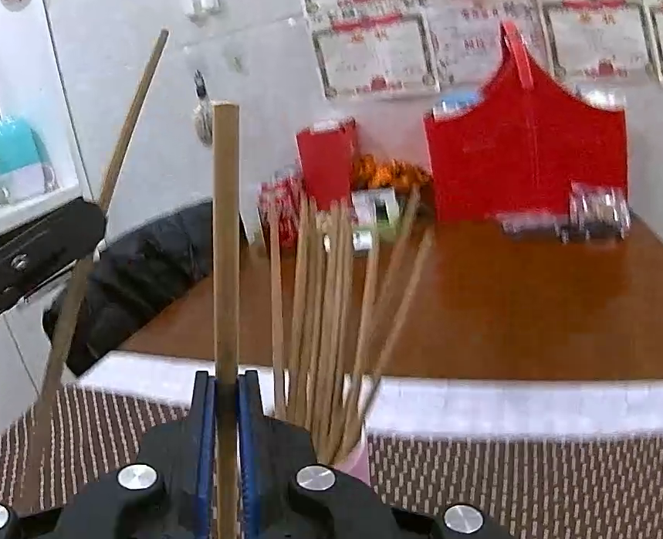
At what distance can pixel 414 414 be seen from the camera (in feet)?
1.385

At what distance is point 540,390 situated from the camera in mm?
415

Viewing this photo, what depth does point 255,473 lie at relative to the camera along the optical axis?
83 millimetres

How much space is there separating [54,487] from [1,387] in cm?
92.8

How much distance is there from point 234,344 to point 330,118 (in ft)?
3.415

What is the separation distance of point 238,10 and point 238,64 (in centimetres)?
14.0

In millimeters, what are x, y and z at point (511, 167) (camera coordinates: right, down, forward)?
(342, -183, 833)

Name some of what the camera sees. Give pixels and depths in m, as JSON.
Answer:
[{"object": "wooden table", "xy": [532, 299], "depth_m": 0.590}, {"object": "pink cup", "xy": [357, 458], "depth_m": 0.248}, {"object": "brown striped mat", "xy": [569, 523], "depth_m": 0.277}]

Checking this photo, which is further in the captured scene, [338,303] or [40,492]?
[40,492]

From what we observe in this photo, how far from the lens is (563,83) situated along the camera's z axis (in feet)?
2.976

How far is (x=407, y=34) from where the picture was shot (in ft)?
3.152

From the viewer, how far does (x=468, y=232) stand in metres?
0.847

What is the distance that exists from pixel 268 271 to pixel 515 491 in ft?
1.888

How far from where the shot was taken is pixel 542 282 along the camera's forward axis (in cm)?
62.4

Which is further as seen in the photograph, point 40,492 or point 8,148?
point 8,148

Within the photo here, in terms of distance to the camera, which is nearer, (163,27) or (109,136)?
(163,27)

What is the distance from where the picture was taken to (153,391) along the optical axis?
1.650ft

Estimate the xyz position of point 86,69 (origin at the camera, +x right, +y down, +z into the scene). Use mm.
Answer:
(-704, -610, 1196)
